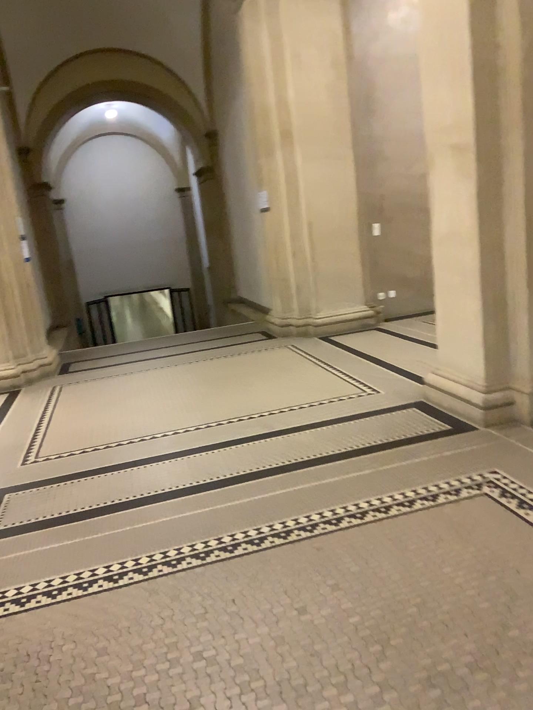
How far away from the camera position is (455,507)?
2.73 m

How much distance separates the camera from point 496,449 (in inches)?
129

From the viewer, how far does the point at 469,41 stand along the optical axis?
10.9 ft

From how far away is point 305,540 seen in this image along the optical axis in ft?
8.53

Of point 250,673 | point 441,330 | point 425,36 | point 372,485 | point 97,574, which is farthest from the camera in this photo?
point 441,330

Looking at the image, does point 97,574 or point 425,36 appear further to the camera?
point 425,36

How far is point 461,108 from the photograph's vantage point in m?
3.44

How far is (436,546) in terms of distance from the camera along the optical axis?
2.44m

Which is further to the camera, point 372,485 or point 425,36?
point 425,36

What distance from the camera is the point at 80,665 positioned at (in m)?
2.00

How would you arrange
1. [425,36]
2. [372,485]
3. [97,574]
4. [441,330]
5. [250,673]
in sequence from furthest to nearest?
[441,330], [425,36], [372,485], [97,574], [250,673]

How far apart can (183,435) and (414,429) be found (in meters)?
1.60

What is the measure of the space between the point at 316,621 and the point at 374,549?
1.65ft

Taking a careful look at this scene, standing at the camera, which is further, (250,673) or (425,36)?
(425,36)

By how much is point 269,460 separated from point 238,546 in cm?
98

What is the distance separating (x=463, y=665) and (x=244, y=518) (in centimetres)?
130

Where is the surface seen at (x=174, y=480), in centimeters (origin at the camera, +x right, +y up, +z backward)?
(-53, -78, -345)

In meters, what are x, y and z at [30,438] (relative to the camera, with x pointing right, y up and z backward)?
(-1.76, -0.68, -4.40)

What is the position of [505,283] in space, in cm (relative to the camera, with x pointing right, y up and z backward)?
(144, 39, -354)

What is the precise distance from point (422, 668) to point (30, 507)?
7.59 ft

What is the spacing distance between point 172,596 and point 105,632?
0.28 m

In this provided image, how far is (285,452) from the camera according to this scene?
367cm

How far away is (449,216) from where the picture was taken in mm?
3719
